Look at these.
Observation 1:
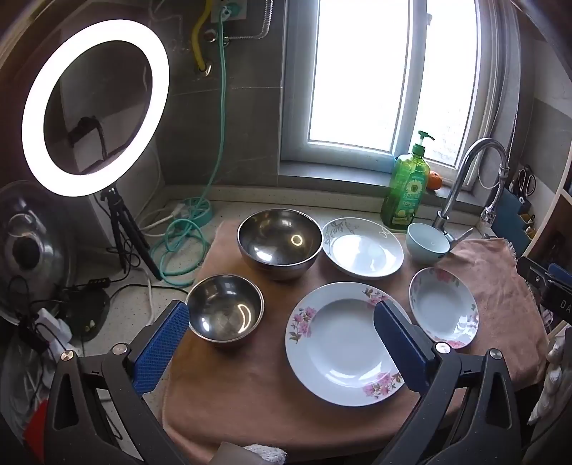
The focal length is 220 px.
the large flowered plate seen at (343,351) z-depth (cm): 28.3
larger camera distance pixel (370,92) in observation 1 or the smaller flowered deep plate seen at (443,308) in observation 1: pixel (370,92) in observation 1
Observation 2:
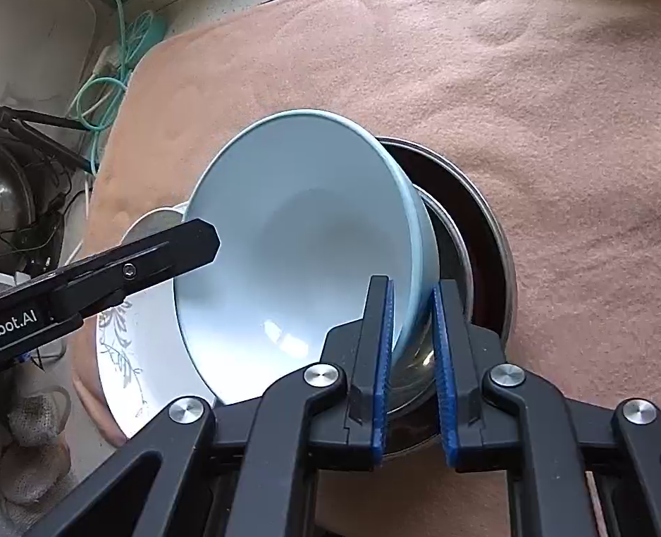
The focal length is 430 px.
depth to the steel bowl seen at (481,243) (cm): 16.0
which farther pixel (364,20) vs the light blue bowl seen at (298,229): pixel (364,20)
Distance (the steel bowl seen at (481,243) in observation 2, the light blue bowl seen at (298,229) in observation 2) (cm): 7.4
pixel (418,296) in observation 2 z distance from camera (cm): 11.7
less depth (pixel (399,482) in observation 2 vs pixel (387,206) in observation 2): pixel (387,206) in observation 2
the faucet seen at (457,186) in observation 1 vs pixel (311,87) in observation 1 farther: pixel (311,87) in observation 1
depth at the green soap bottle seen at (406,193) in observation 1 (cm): 49.3
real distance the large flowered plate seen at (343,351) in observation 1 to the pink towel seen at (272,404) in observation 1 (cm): 12.9
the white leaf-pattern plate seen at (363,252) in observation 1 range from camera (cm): 44.6
